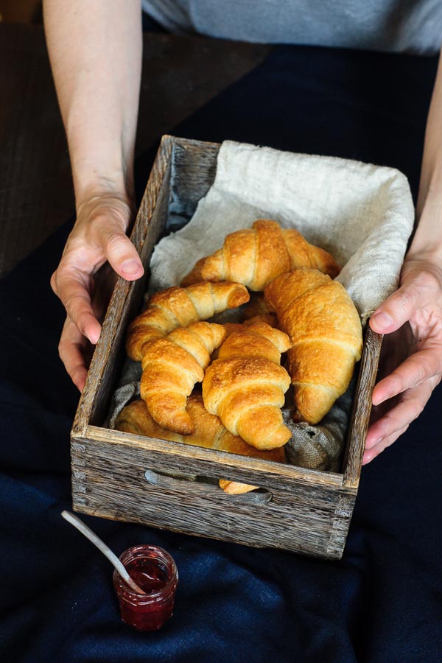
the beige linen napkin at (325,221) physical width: 28.1 centimetres
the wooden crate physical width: 23.4 centimetres
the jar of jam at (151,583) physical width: 4.3 centimetres
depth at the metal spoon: 79.7 centimetres
